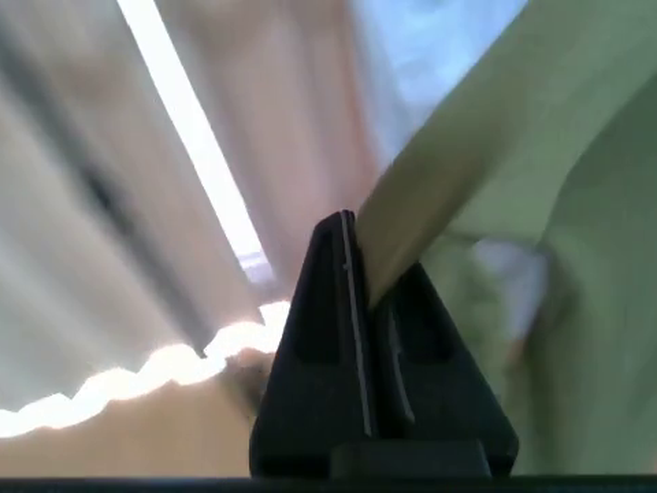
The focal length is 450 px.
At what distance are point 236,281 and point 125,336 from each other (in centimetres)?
29.9

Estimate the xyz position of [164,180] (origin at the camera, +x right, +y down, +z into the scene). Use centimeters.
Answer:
(-29.6, -12.2, 79.7)

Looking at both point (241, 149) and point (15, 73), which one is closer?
point (15, 73)

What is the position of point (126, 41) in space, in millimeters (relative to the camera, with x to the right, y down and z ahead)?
(-289, -293, 624)

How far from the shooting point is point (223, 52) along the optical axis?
0.668 metres

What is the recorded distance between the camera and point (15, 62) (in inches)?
23.42

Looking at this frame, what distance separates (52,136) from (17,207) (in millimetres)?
167

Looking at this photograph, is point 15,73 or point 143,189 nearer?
point 15,73

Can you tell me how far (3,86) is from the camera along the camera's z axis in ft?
2.009

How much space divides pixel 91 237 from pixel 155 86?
1.095 feet

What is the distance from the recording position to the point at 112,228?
82.6 cm

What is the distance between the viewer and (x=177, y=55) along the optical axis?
643 millimetres

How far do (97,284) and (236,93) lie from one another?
503 millimetres

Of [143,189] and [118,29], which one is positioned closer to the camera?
[118,29]

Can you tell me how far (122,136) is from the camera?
72.5 cm

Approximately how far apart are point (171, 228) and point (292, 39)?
42.6 centimetres

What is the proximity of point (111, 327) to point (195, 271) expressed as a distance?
0.819ft

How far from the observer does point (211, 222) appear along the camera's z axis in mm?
881

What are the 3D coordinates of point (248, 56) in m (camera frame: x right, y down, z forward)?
(-0.125, -0.297, 0.687)

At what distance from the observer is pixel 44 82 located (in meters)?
0.626

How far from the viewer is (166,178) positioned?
0.797 meters
